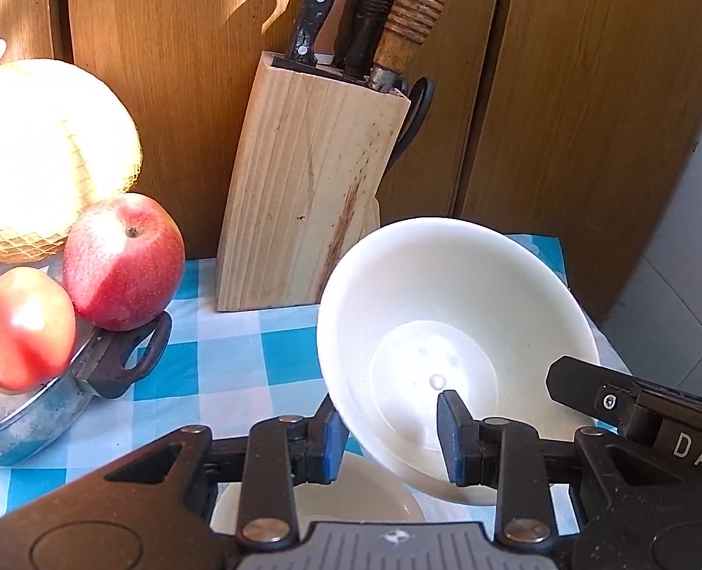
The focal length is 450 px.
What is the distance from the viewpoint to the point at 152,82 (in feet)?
1.045

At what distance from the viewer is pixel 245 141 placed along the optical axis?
305mm

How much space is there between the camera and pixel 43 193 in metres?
0.221

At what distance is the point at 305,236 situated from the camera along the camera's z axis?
36.7cm

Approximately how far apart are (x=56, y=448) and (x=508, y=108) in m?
0.509

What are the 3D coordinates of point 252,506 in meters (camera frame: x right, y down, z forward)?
(-0.017, 0.037, 0.067)

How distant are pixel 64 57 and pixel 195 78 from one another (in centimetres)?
12.5

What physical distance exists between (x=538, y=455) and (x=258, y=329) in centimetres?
32.8

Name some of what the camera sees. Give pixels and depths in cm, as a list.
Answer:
- netted melon [35, 156]: 20.8 cm
- cream dish [333, 501]: 24.6 cm
- wooden knife block [309, 192]: 34.0 cm
- blue-checked tablecloth [226, 358]: 35.9 cm
- white bowl [452, 323]: 18.9 cm

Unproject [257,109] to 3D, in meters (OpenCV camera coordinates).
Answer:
(-0.067, -0.122, 0.288)

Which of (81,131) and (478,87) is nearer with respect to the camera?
(81,131)

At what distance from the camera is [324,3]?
0.270m

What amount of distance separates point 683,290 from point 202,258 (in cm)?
67.7

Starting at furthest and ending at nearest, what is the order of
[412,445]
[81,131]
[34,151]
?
[81,131], [34,151], [412,445]

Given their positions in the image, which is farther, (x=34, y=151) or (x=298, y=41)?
(x=298, y=41)

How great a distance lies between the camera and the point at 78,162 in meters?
0.236

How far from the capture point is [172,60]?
312 mm

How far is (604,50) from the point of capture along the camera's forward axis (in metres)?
0.369
